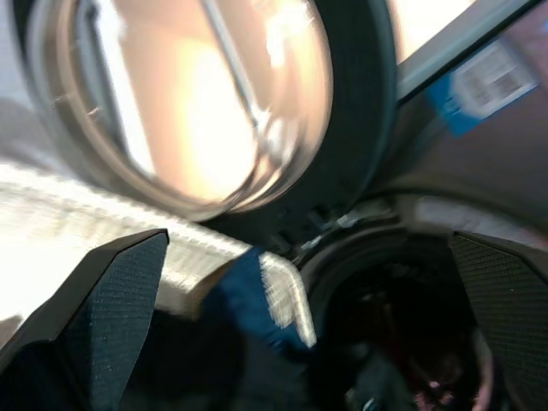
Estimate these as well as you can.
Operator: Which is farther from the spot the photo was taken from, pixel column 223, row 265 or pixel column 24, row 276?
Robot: Pixel column 223, row 265.
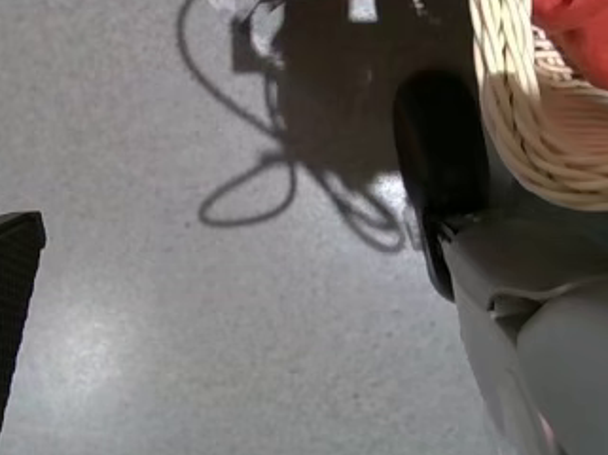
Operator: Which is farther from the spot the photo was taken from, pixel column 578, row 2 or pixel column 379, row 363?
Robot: Pixel column 379, row 363.
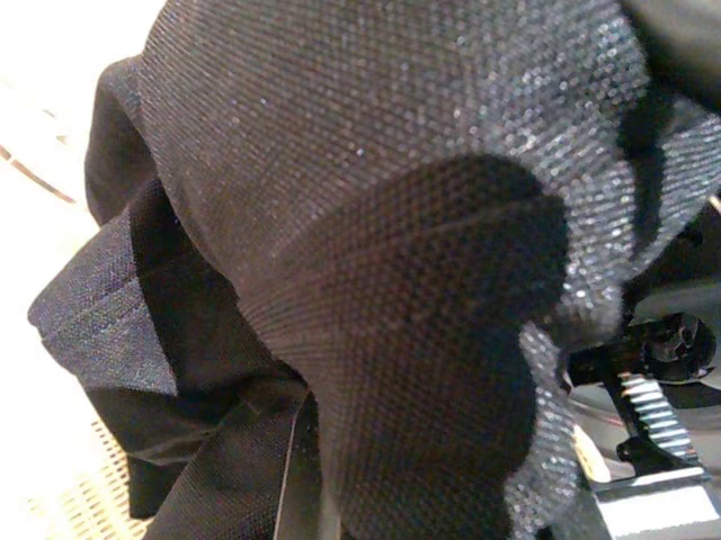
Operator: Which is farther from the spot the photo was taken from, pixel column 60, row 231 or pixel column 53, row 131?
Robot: Pixel column 60, row 231.
